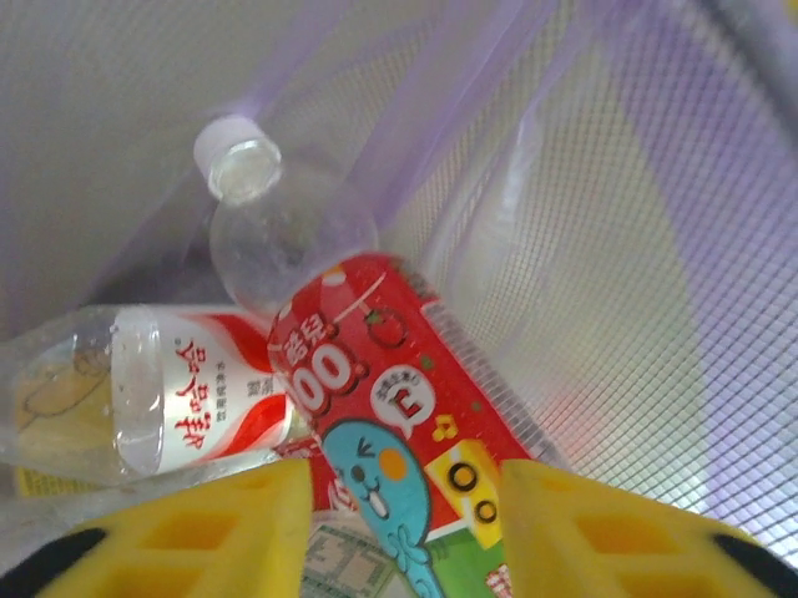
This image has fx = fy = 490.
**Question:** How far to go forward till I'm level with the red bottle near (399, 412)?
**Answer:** 3.9 cm

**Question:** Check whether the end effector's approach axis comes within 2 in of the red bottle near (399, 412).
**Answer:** Yes

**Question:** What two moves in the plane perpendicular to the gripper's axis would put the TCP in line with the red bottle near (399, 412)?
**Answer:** Left by 0.2 cm / down by 2.6 cm

